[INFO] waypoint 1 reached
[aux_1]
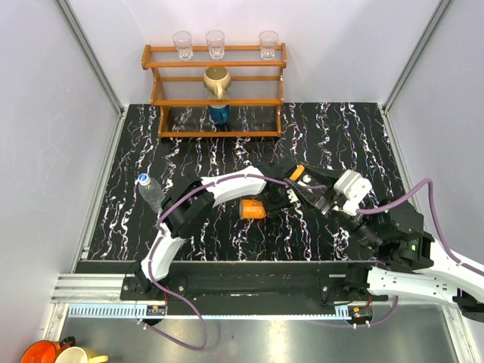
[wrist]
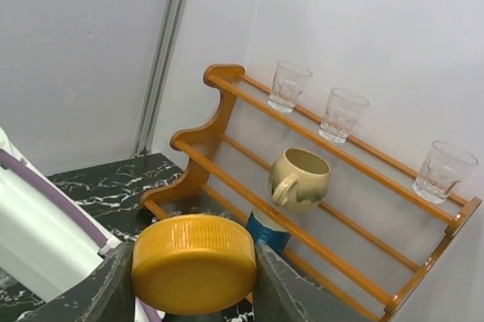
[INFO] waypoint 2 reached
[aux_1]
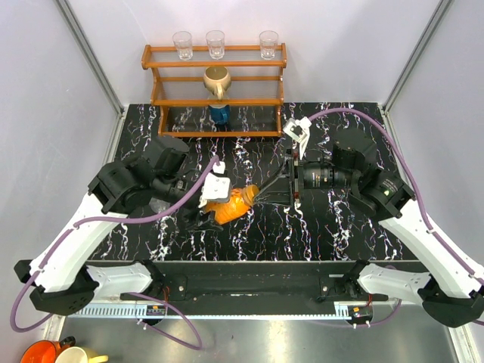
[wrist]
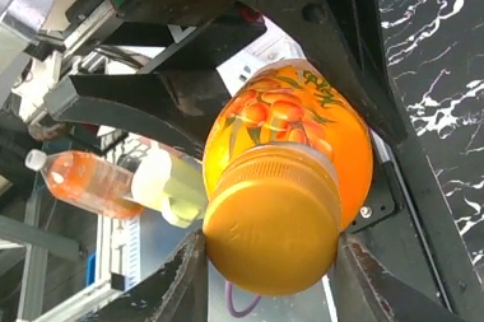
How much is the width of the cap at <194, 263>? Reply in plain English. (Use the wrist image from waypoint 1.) Something like 3.6 cm.
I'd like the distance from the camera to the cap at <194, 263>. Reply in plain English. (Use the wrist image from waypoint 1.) It's 12.0 cm away.
